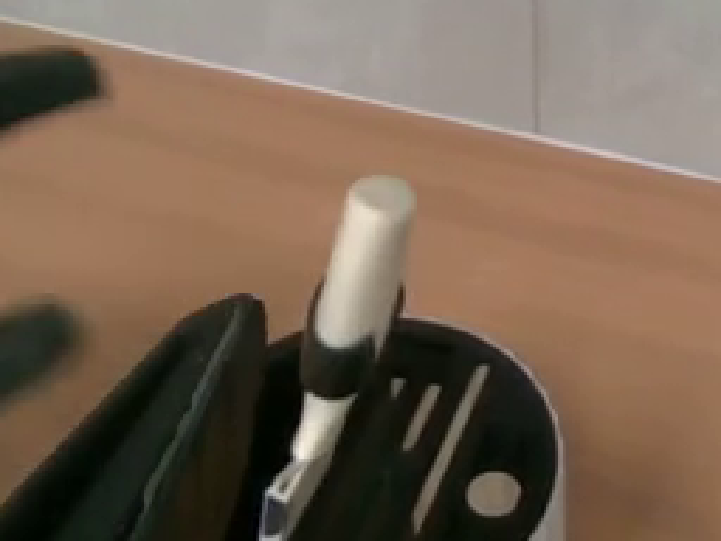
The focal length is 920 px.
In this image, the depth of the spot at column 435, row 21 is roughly 33 inches.
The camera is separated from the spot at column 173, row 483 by 4 inches.
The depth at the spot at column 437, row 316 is 27 inches.
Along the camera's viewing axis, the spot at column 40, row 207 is 37 inches out.
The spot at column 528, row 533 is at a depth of 12 inches.
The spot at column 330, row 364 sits 10 inches from the camera.
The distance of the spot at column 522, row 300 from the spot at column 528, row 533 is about 16 inches.
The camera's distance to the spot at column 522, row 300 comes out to 28 inches.
